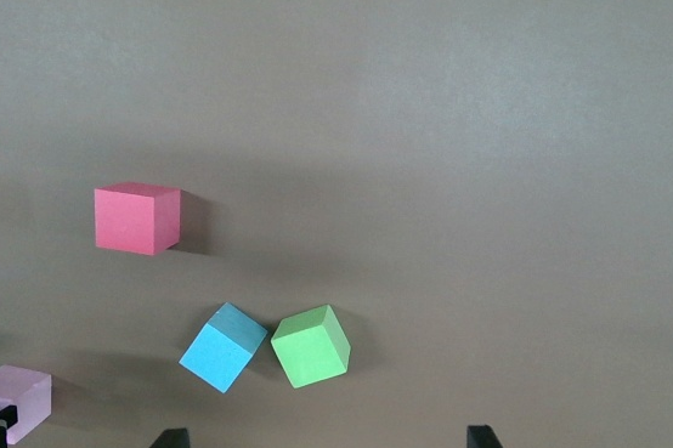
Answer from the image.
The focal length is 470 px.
Q1. Give me the depth of the light blue block at (x=222, y=349). (in centimetres) Answer in a sentence.
A1. The depth at the light blue block at (x=222, y=349) is 49 centimeters.

Q2. Teleop here, how wide is the light blue block at (x=222, y=349) so I can set the jaws? (in centimetres) Answer in a sentence.
A2. To grasp the light blue block at (x=222, y=349), the gripper must open about 6 centimeters.

Q3. What's the camera depth reading for the red block at (x=137, y=219)? (in centimetres) Answer in a sentence.
A3. Measured from the camera, the red block at (x=137, y=219) is 45 centimeters away.

